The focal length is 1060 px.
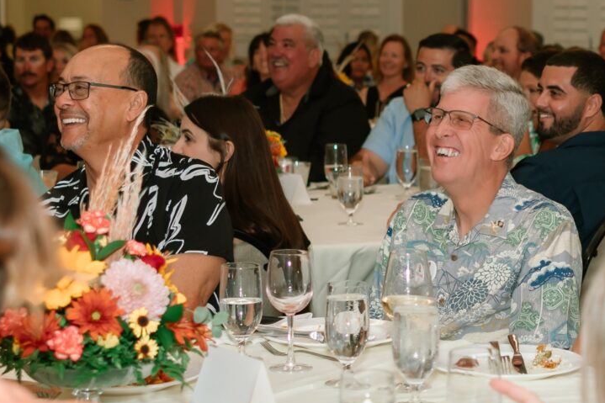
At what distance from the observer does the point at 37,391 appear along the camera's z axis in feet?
6.34

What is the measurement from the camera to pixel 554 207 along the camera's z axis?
274cm

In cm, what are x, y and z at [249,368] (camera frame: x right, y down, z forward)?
(-9, 29, 181)

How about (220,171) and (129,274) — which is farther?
(220,171)

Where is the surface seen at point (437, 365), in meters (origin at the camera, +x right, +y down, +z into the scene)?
(0.27, 0.33, 2.11)

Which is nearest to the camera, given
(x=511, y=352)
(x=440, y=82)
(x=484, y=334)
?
(x=511, y=352)

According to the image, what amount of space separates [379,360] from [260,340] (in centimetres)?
30

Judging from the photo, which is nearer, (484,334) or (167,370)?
(167,370)

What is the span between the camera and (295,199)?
4750mm

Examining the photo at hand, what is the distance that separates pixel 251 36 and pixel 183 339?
996 centimetres

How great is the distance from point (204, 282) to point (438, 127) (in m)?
0.77

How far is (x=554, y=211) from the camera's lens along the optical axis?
2.72 meters

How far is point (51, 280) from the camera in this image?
3.60 ft

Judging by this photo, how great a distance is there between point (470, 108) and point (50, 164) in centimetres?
368

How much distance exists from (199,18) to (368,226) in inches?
317

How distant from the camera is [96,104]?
3.03m

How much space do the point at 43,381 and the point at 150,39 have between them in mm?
9051

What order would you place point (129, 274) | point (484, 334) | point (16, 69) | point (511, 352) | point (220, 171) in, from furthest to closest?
point (16, 69), point (220, 171), point (484, 334), point (511, 352), point (129, 274)

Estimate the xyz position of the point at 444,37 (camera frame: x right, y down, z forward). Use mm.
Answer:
(817, -942, 6123)

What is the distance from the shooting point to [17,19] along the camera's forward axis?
15.8 metres

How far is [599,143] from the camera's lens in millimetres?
3993

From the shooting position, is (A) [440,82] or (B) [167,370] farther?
(A) [440,82]

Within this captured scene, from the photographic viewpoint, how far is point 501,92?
9.58ft
